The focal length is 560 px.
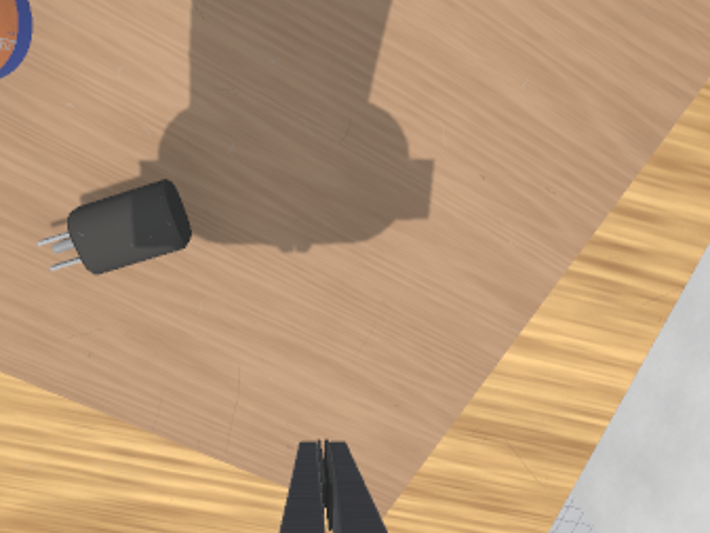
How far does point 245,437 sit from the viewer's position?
31.6 centimetres

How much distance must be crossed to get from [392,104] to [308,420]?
17.7 centimetres

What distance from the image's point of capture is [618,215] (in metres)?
0.305

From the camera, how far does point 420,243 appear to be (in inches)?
11.57

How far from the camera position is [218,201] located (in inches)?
10.74

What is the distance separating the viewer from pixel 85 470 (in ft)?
1.017

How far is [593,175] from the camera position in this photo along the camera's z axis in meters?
0.295

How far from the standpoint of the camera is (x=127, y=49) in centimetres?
24.7

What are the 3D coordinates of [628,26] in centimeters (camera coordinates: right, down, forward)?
(12.1, -10.6, 27.6)

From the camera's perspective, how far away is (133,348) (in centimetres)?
29.0

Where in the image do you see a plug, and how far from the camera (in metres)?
(125, 228), 0.238 metres

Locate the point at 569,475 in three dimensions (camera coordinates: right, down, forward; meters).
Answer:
(0.132, 0.130, 0.354)
